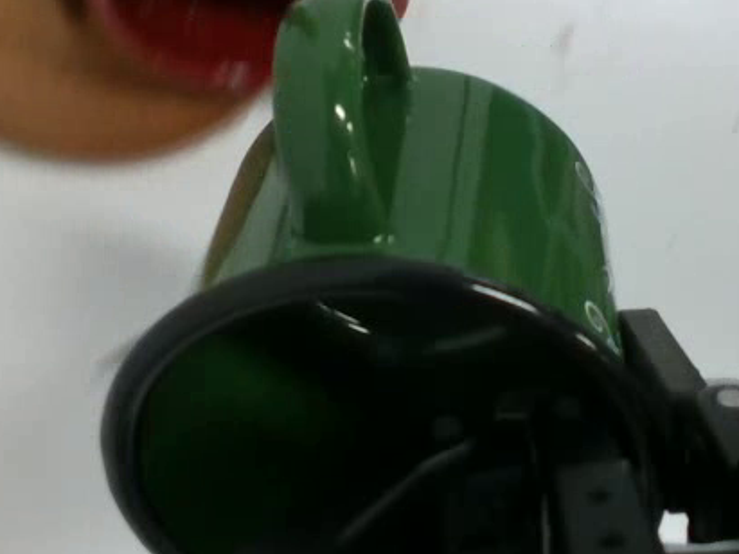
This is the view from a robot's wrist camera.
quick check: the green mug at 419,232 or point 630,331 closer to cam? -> the green mug at 419,232
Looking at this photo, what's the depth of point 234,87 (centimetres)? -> 37.3 centimetres
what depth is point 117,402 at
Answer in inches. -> 6.1 inches
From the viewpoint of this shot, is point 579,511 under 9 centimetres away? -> no
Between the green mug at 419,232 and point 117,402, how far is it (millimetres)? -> 48 millimetres
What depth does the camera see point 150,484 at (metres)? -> 0.180 metres
